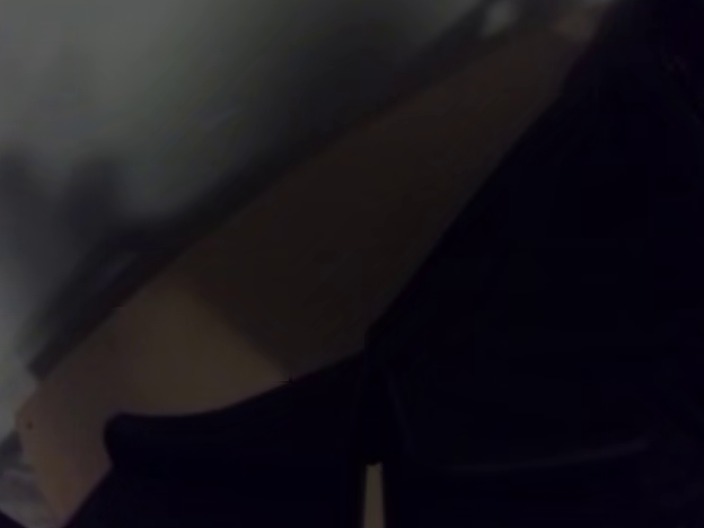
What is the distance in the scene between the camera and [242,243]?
1.026 feet

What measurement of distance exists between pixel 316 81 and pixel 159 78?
7.63 inches

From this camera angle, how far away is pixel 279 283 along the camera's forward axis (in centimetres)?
28.9

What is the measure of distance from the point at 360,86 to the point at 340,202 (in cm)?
24.7

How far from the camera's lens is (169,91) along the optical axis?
0.33 m

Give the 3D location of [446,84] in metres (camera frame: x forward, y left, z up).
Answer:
(0.380, -0.100, 0.195)

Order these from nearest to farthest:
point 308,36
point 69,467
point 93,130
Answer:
point 69,467
point 93,130
point 308,36

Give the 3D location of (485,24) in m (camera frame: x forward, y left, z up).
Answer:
(0.532, -0.217, 0.401)

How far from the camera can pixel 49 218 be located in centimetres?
31.2

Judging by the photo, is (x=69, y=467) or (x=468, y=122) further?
(x=468, y=122)

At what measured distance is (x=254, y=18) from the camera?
0.33 metres

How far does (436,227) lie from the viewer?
11.55 inches

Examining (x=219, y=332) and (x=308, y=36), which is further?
(x=308, y=36)

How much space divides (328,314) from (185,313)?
0.386 feet

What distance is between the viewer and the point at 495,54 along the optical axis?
1.315 feet

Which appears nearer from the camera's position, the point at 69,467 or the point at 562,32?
the point at 69,467

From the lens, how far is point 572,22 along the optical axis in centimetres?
43.8

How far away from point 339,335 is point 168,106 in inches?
11.03

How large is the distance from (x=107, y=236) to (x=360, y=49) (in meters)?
0.38

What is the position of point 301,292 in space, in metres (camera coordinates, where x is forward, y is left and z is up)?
(0.283, 0.037, -0.021)

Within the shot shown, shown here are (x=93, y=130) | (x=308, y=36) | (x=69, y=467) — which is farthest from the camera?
(x=308, y=36)

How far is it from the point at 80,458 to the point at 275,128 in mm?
410

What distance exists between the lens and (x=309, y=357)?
10.17 inches
